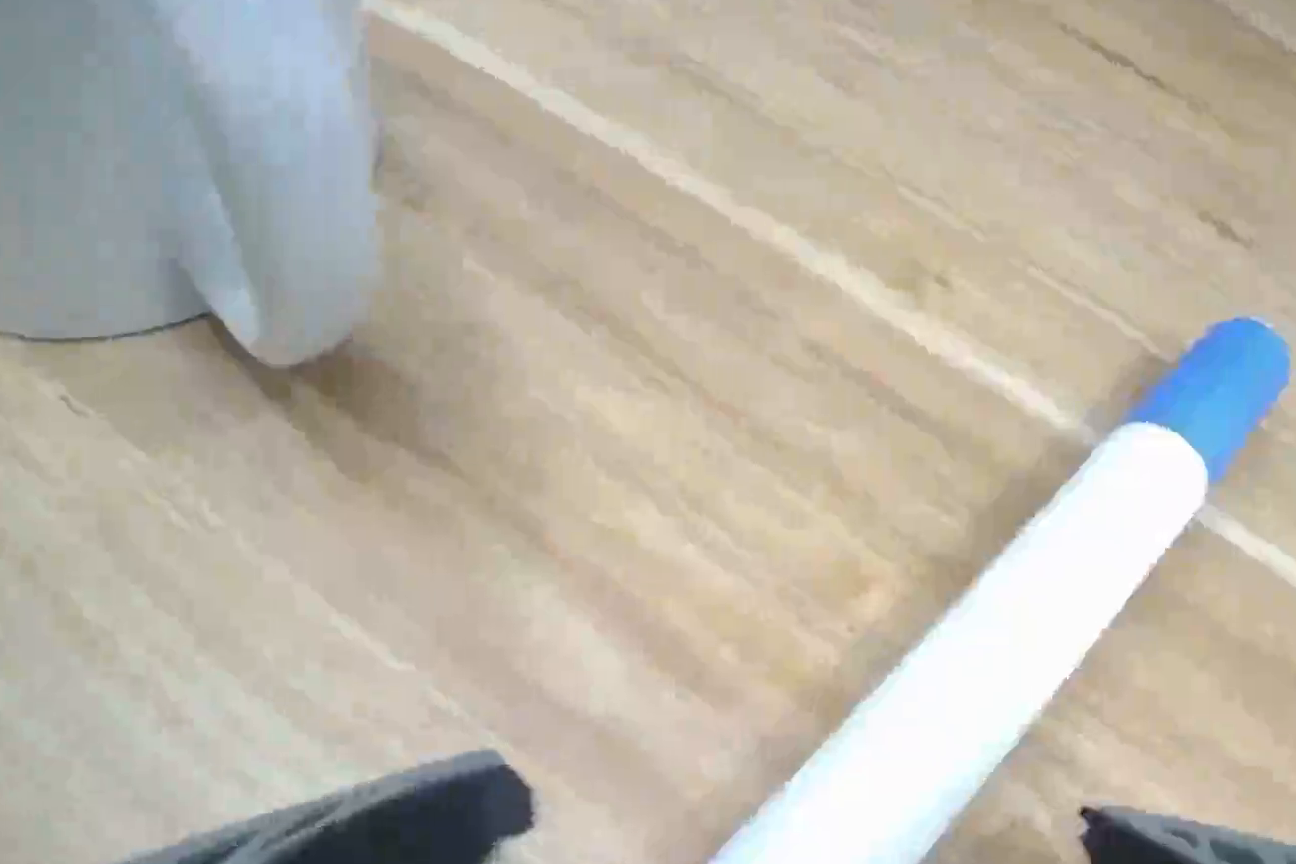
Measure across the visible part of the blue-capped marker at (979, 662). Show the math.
Actual size ≈ 1.7 cm
Edge pixels: (938, 623), (1037, 716)
Size in pixels = √((1037 − 938)² + (716 − 623)²) = 136 px
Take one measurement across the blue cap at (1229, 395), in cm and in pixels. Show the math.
Actual size ≈ 1.6 cm
Edge pixels: (1179, 359), (1261, 419)
Size in pixels = √((1261 − 1179)² + (419 − 359)²) = 102 px
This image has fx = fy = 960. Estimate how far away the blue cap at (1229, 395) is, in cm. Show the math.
Depth = focal length × actual size ÷ size in pixels = 960 × 1.6 ÷ 102 = 15.1 cm
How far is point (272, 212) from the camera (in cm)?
8.7
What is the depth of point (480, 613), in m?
0.12
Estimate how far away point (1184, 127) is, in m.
0.21
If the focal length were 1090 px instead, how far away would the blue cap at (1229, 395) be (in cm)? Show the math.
Depth = focal length × actual size ÷ size in pixels = 1090 × 1.6 ÷ 102 = 17.1 cm
